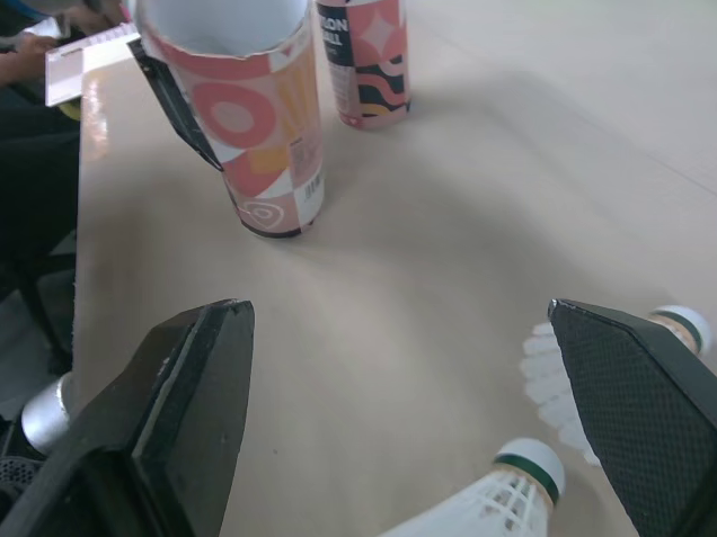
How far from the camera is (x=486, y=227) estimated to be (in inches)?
10.25

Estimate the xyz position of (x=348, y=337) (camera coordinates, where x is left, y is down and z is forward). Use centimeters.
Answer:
(0.5, 3.4, 21.8)

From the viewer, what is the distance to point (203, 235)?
0.943 ft

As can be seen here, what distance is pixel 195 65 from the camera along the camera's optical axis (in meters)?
0.180

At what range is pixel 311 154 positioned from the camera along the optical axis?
0.238 meters

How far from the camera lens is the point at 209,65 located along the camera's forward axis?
17.9 cm

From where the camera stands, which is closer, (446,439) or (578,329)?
(578,329)

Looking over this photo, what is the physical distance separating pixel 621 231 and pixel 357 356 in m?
0.167

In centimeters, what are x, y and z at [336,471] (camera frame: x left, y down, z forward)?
(0.9, 8.0, 17.3)

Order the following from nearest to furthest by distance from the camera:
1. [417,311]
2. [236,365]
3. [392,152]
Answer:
[236,365], [417,311], [392,152]

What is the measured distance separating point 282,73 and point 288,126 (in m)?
0.027

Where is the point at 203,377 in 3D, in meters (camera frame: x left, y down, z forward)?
(0.023, 0.016, 0.065)

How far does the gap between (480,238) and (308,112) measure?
0.119 metres

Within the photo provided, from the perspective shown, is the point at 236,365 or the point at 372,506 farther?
the point at 372,506

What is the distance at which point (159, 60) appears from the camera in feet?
0.659

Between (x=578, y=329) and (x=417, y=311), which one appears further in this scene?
(x=417, y=311)

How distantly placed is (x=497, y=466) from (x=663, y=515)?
9.7cm

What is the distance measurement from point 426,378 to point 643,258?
13.7 cm

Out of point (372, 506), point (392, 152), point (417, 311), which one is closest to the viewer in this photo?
point (372, 506)

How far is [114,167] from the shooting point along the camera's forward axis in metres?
0.371

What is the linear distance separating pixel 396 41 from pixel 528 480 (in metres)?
0.286

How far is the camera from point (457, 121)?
345mm

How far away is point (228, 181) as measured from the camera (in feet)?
0.801
